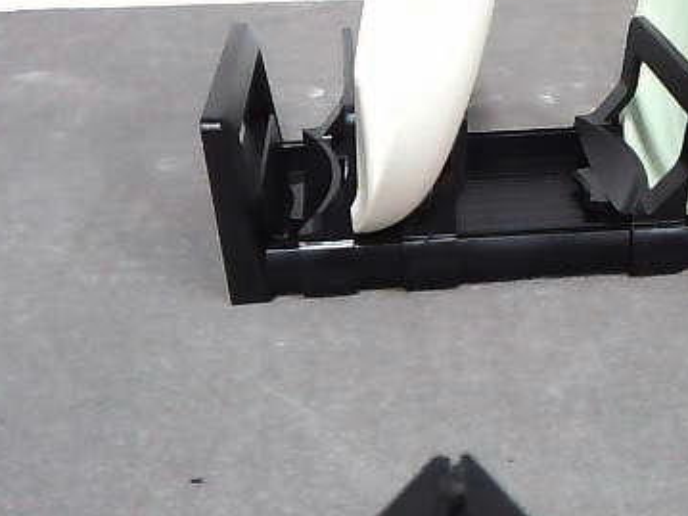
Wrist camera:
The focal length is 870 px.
| depth of the point at (x=462, y=513) (inches) | 4 |
| additional distance the point at (x=66, y=43) beyond the point at (x=437, y=127) (inches) | 14 |
| the point at (x=91, y=33) → the point at (x=66, y=43) length (inches) | 1 |
| the point at (x=91, y=33) distance to camera (inches) | 27 |
